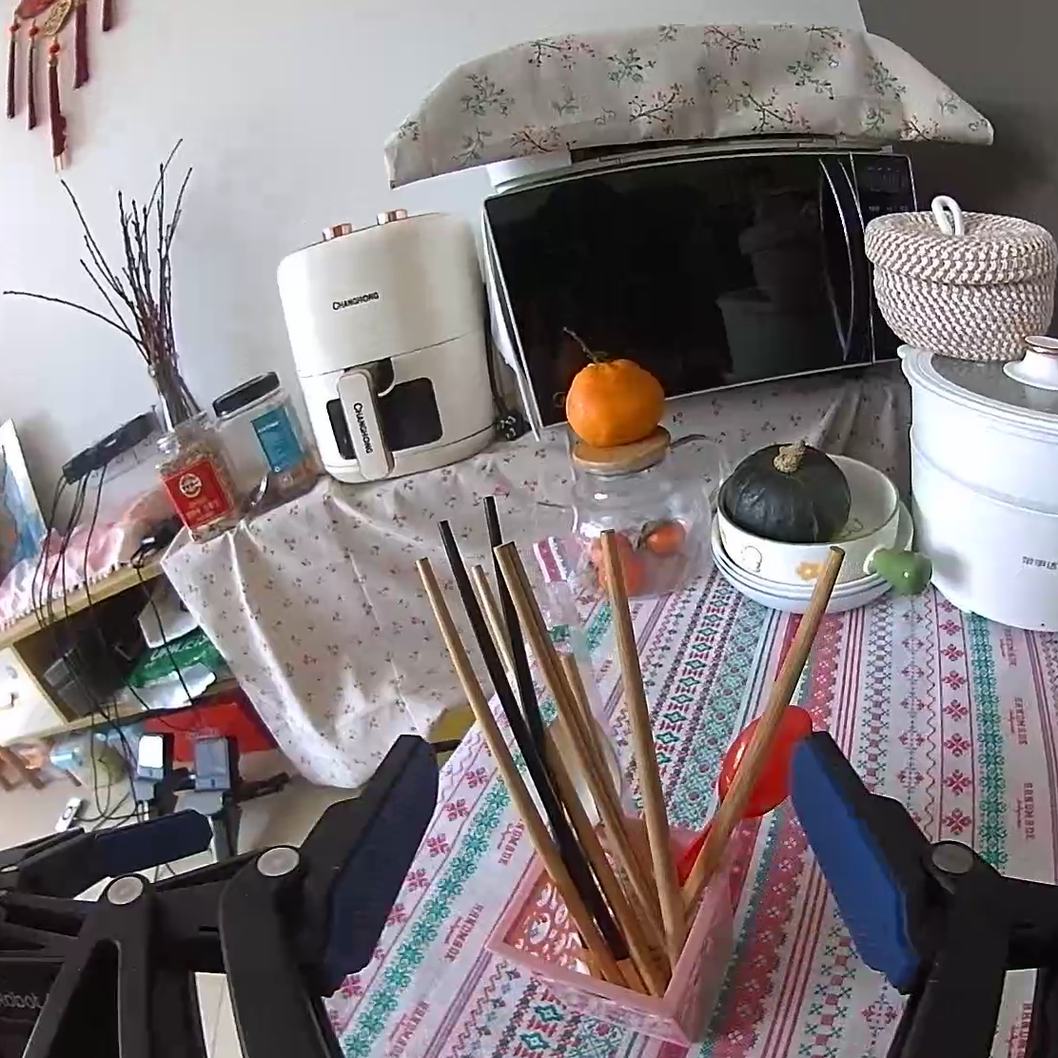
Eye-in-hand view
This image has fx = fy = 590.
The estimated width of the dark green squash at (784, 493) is 0.103 m.
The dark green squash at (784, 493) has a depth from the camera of 0.421 m.
